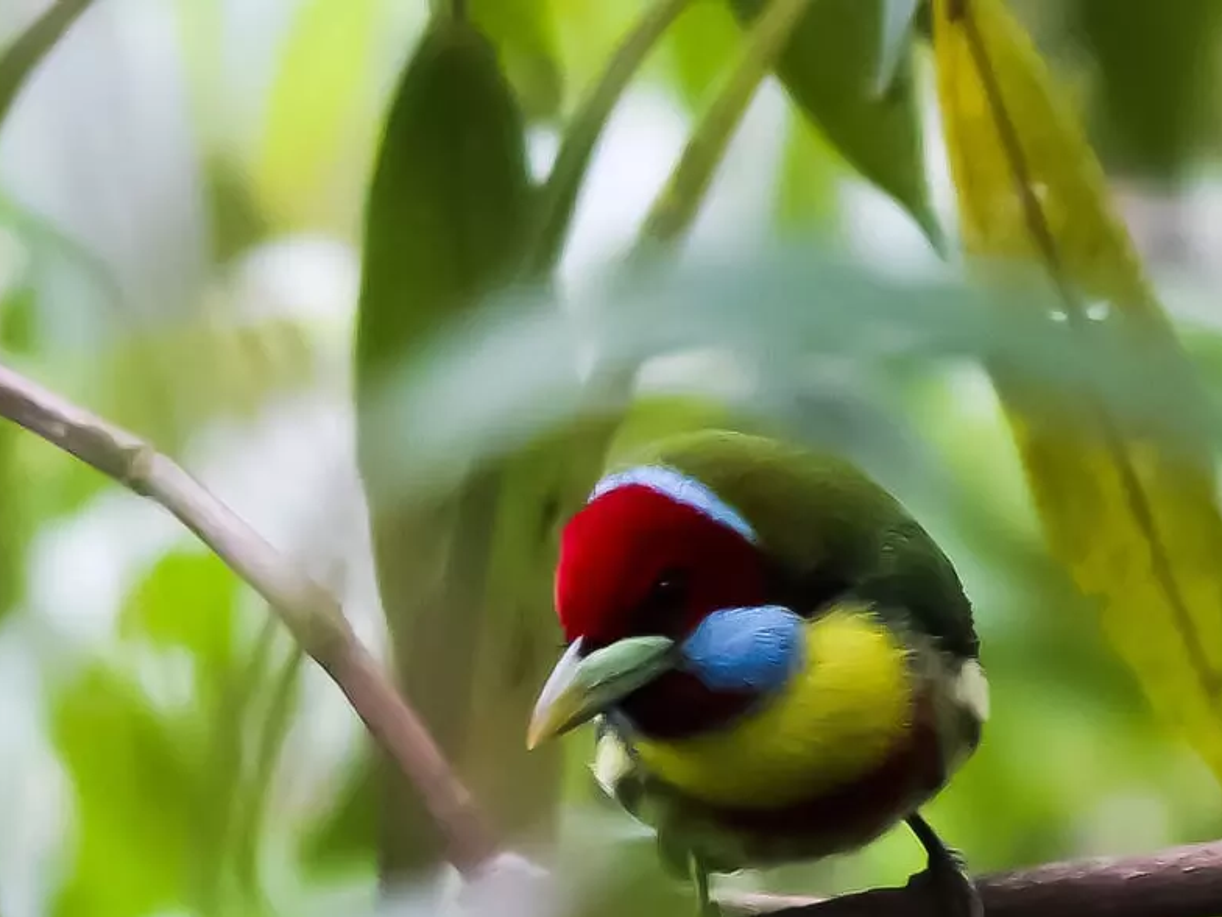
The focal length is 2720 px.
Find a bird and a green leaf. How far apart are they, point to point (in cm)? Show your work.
Bird: at (767, 660), depth: about 38.7 cm
Green leaf: at (413, 301), depth: about 37.1 cm
Gap across the image: about 7.0 cm
Depth gap = 38.7 - 37.1 = 1.6 cm
Straight-line distance = sqrt(gap across the image^2 + depth gap^2) = sqrt(7.0^2 + 1.6^2) = 7.2 cm
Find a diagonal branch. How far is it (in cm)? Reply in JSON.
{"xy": [84, 446], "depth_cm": 34.3}
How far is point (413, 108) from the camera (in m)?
0.370
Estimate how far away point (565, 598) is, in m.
0.373
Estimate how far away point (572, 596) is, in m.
0.373
